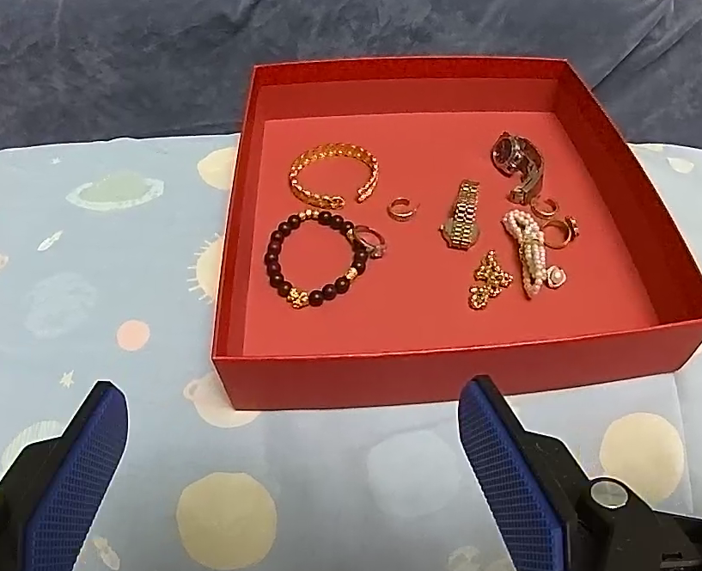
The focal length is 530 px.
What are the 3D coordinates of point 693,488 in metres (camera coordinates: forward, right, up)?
(0.212, 0.173, -0.103)

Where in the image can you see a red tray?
(452,376)

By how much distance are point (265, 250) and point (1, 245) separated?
0.648 feet

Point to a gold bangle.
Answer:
(333,182)

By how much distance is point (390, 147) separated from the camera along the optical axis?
0.37 meters

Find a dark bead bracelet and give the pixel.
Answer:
(314, 264)

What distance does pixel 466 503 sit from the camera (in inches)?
8.62

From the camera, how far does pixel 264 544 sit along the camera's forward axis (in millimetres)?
208

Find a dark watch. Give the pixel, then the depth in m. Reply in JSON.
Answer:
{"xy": [518, 161], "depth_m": 0.338}

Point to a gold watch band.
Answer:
[462,217]

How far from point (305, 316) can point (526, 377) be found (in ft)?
0.39

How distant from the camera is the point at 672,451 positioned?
225mm

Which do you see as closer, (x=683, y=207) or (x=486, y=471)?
(x=486, y=471)

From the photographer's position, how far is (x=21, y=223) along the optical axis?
33.1cm

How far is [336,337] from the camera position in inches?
10.76

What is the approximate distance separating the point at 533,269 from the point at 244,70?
65.3 cm

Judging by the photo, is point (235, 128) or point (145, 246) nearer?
point (145, 246)

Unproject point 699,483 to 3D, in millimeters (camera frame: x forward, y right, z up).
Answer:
(213, 178, -101)

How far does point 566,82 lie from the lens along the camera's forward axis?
36.1cm

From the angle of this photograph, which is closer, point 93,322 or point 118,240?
point 93,322

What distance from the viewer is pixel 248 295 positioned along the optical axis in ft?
0.95

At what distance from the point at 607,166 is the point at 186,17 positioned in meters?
0.67
